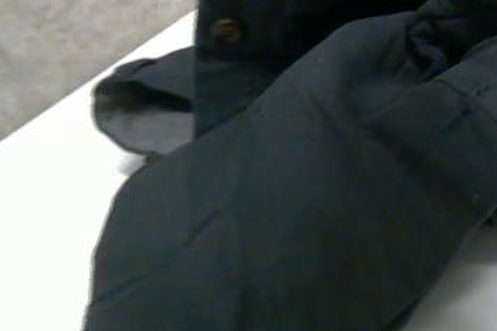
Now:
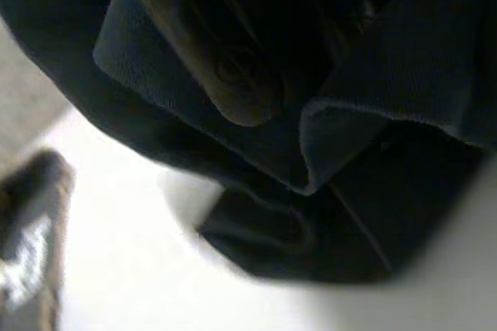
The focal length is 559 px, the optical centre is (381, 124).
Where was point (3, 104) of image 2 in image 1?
out of view
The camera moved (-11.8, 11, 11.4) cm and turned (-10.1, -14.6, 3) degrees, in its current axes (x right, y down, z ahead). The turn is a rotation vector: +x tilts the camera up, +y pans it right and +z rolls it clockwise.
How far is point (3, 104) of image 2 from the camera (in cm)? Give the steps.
Same point in image 1: out of view, so can't triangulate
Depth ≈ 52.7 cm
